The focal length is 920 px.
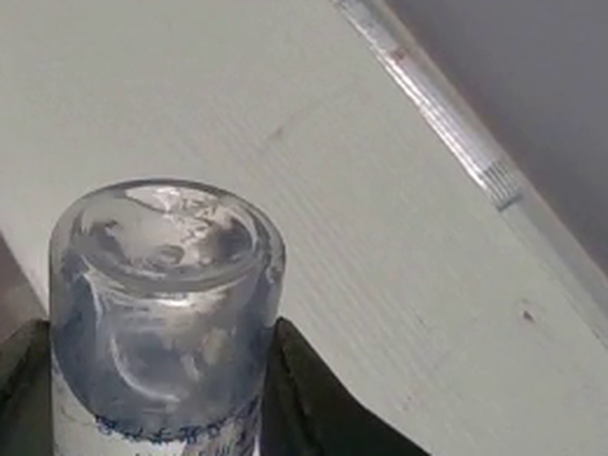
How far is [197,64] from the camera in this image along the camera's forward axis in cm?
41.8

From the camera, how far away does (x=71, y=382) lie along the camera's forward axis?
12.1cm

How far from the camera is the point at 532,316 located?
409 millimetres

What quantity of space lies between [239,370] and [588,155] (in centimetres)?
33.0

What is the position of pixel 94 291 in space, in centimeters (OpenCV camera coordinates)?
(-2.7, 0.8, 11.4)

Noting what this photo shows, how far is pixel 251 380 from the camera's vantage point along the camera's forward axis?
0.417ft

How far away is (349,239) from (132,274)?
11.35 inches

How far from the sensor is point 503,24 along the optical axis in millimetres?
422

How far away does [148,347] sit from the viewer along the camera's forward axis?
115mm

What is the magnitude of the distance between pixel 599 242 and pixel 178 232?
35.1 centimetres

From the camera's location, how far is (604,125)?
15.93 inches

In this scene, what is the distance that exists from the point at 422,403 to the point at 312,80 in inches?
6.11

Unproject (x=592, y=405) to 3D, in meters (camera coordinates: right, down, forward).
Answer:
(0.120, 0.075, 0.398)

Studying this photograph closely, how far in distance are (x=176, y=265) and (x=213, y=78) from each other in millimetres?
307

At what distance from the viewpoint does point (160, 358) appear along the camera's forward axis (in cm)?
11.5

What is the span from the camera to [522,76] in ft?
1.405

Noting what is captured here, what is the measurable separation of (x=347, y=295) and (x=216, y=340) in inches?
10.75

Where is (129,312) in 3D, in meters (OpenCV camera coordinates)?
(-0.022, 0.011, 0.113)
